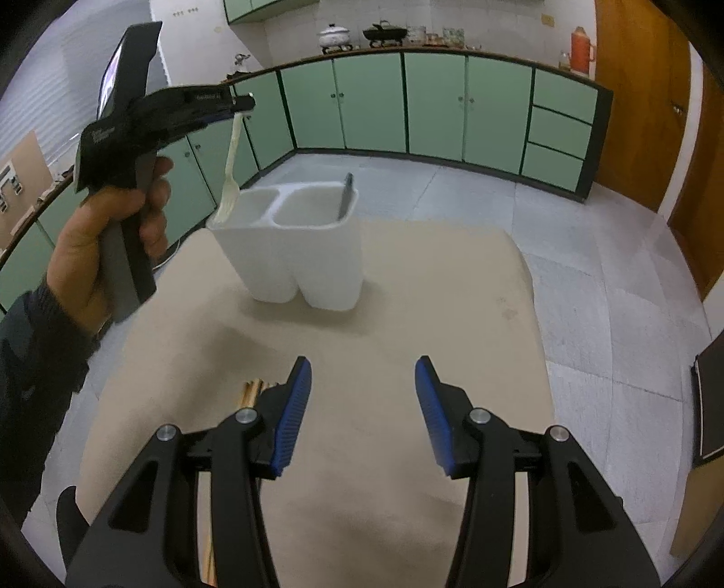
What's the z-distance of the spot at pixel <400, 88> from the camera?
(A) 30.4 inches
(B) 18.2 inches
(C) 50.8 inches
-> (C) 50.8 inches
Compare the depth of the holder at <289, 253> and the spot at pixel <529, 279>; which is closer to the camera?
(A) the spot at pixel <529, 279>
(B) the holder at <289, 253>
-> (B) the holder at <289, 253>
I'm checking: the dark utensil at <346, 194> further than 20 inches from the camera?
(A) No
(B) Yes
-> (A) No
How far is the tan table at <407, 316> from where the picture was taken?
(A) 5.8 inches
(B) 11.8 inches
-> (B) 11.8 inches
Which is nearest the camera out of the spot at pixel <369, 526> and the spot at pixel <265, 98>?
(A) the spot at pixel <369, 526>
(B) the spot at pixel <265, 98>
-> (A) the spot at pixel <369, 526>
Work out how much farther the spot at pixel <394, 69> lies from the camera than the spot at pixel <189, 289> does.
(A) 47.3 inches
(B) 32.9 inches
-> (B) 32.9 inches
